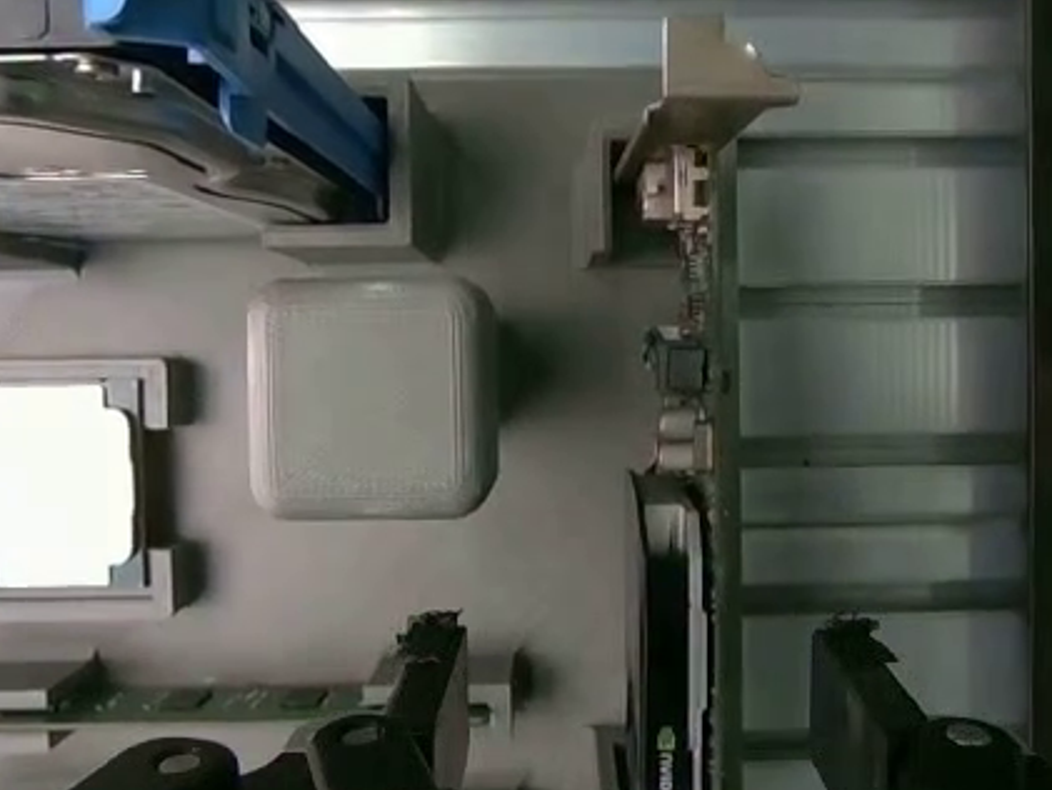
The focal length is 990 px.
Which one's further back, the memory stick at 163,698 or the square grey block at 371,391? memory stick
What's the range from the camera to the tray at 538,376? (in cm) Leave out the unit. 25.8
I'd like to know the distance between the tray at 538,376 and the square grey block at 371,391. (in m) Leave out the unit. 0.143
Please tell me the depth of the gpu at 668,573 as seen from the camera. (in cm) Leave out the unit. 18.3
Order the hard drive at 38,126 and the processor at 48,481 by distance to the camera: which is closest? hard drive
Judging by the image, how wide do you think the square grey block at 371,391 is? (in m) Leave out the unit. 0.030
